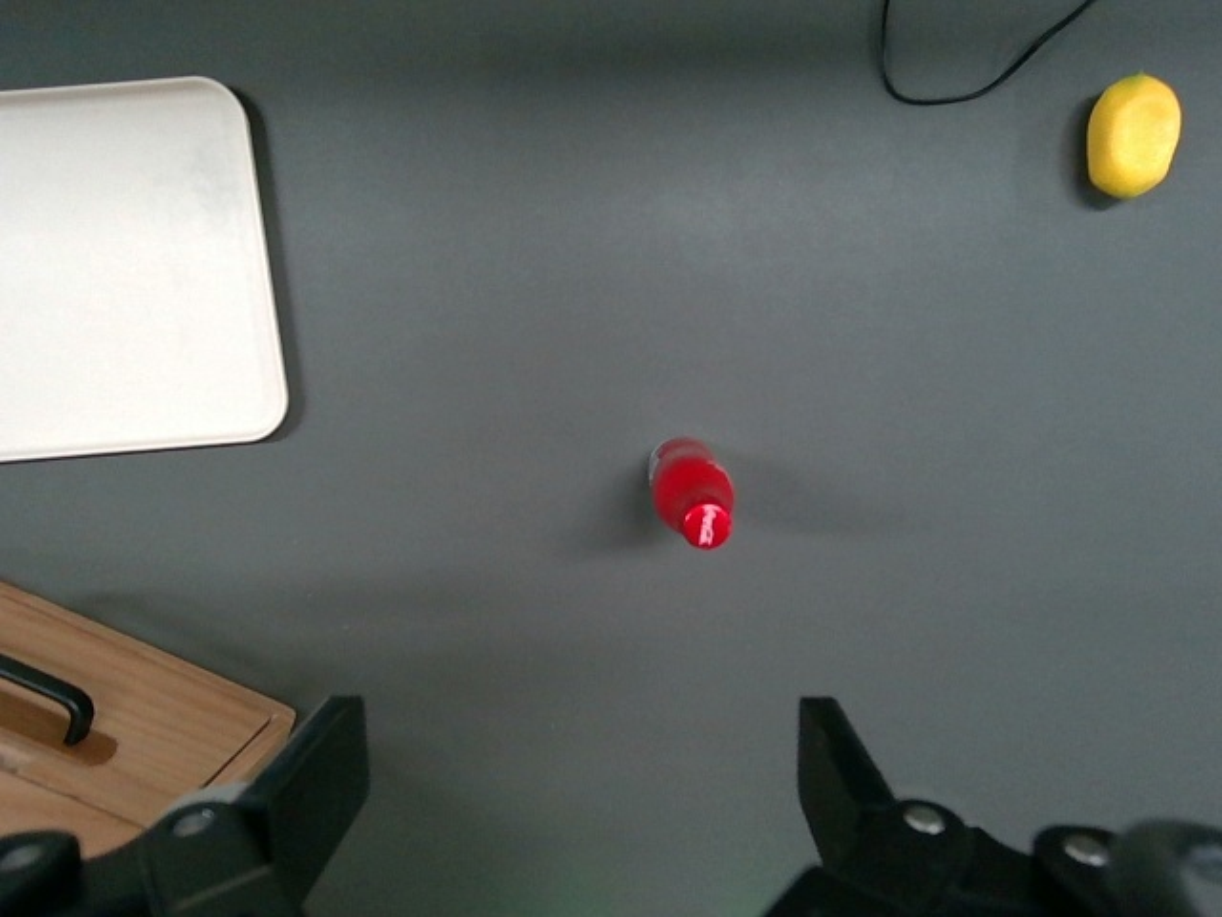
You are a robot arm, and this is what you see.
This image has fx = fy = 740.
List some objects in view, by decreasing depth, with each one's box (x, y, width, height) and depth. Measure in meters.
1. white tray: [0, 78, 286, 382]; 0.569 m
2. wooden box: [0, 583, 294, 273]; 0.539 m
3. yellow lemon: [1086, 73, 96, 126]; 0.524 m
4. red bottle: [649, 437, 86, 113]; 0.408 m

